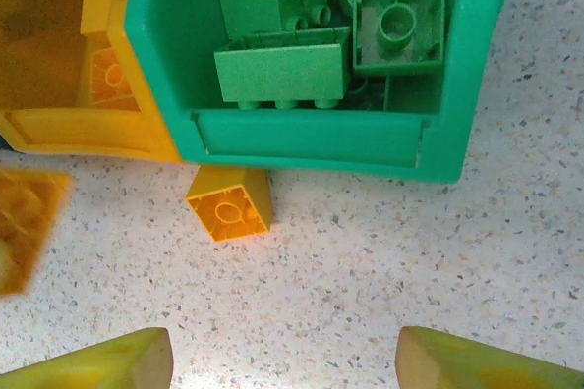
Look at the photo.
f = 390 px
Q: Determine whether the loose yellow brick at column 229, row 203 must be displaced right or left in the image frame to align with the gripper.
A: Right
Q: If the robot picked up the green bin at column 306, row 141 and carried it over to the loose yellow brick at column 229, row 203, would it move up or down in the image?
A: Down
Q: After a forward step of 4 cm, would the gripper's fingertips sit beyond the green bin at column 306, row 141?
A: No
